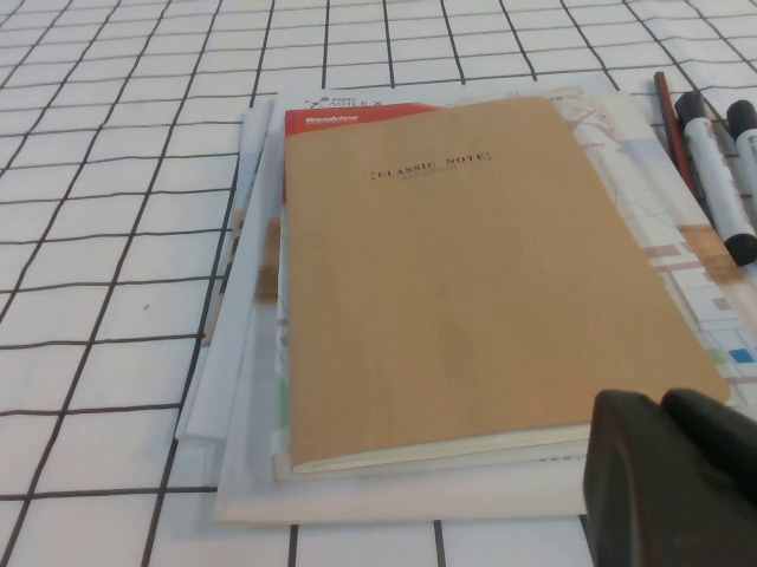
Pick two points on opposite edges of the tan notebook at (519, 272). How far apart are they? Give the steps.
Physical size ≈ 14.0 cm
Edges: (290, 301), (645, 257)
Size in pixels = √((645 − 290)² + (301 − 257)²) = 358 px
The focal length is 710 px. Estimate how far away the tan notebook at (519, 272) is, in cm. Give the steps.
Depth = focal length × physical size / size in pixels = 710 × 14.0 / 358 = 27.8 cm
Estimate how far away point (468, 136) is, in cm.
35.6
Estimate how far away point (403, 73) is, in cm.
50.1
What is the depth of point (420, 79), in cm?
49.3
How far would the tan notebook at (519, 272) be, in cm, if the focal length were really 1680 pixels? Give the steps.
Depth = focal length × physical size / size in pixels = 1680 × 14.0 / 358 = 65.7 cm
